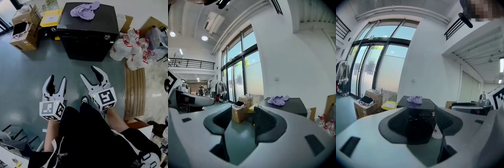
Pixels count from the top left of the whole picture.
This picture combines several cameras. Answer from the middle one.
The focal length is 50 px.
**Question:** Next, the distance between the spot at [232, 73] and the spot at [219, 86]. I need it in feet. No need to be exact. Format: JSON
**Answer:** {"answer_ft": 4}

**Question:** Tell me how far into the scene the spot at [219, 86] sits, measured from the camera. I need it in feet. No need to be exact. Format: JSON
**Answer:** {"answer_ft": 9}

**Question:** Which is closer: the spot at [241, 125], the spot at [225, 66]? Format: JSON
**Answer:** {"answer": "spot at [241, 125]"}

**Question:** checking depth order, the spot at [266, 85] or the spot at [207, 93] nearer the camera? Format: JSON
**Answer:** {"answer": "spot at [266, 85]"}

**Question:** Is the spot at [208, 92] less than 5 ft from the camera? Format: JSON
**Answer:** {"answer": false}

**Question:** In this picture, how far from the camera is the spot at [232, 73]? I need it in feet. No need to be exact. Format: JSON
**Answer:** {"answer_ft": 9}

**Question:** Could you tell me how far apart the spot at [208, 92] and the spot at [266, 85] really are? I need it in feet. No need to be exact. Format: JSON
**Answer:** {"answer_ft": 16}

